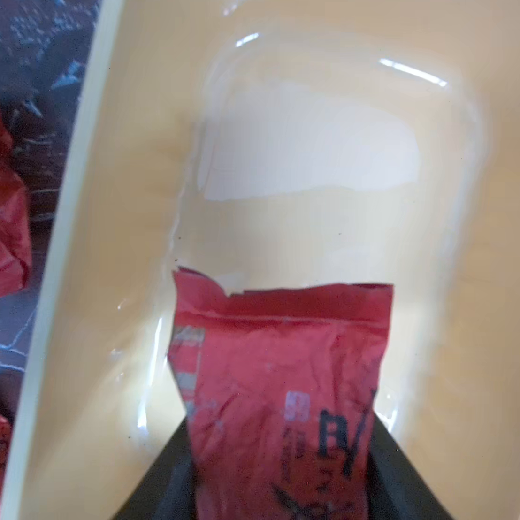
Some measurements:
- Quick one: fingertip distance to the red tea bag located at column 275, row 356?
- 3 cm
